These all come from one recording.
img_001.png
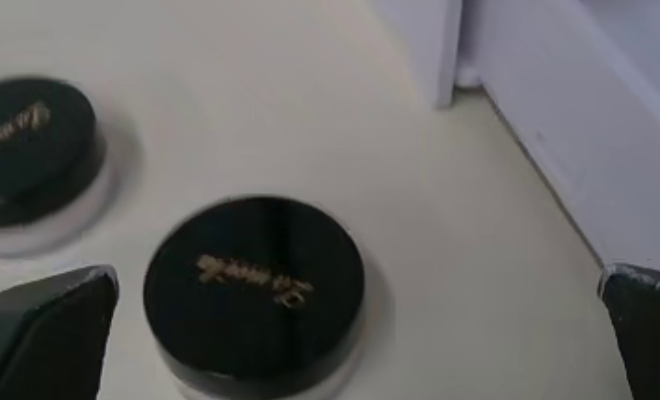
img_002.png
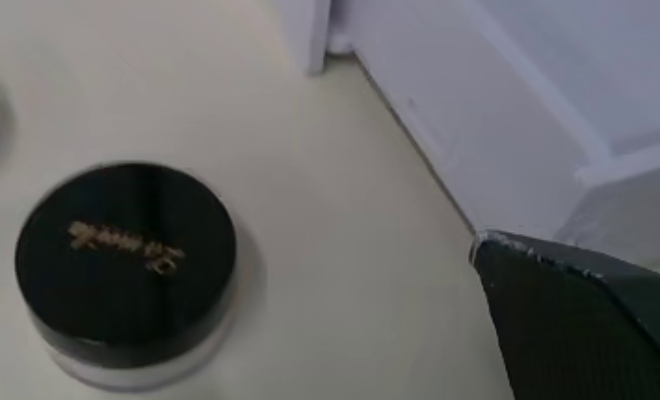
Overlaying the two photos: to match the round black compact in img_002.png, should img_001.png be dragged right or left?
Left
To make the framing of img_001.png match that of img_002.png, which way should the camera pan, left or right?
Right
